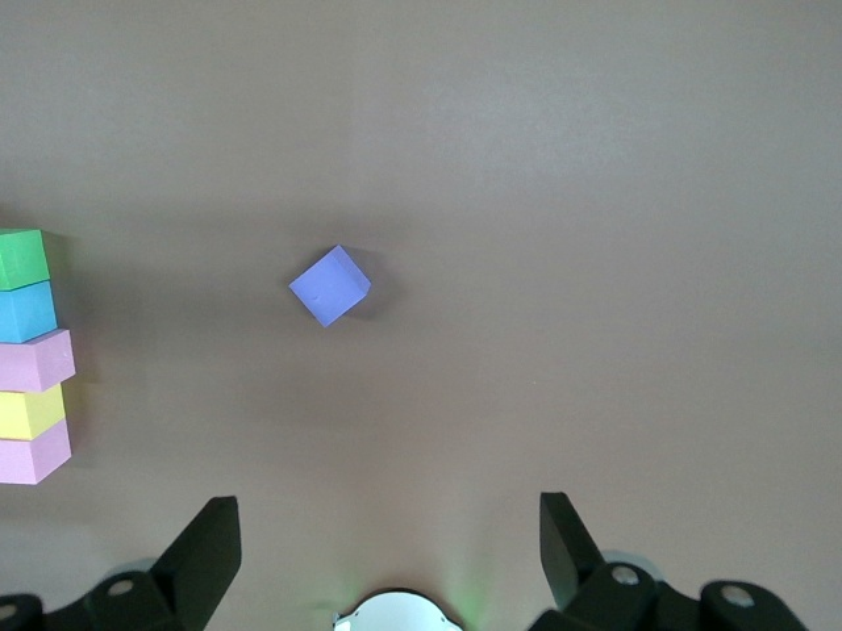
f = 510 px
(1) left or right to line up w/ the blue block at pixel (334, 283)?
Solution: Left
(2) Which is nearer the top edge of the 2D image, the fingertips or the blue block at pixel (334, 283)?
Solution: The blue block at pixel (334, 283)
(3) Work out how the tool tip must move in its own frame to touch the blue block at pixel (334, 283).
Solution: Left 8.1 centimetres; up 5.2 centimetres; forward 39.1 centimetres
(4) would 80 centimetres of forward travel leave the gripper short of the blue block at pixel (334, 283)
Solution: Nope
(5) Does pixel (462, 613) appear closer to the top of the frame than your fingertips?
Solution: Nope
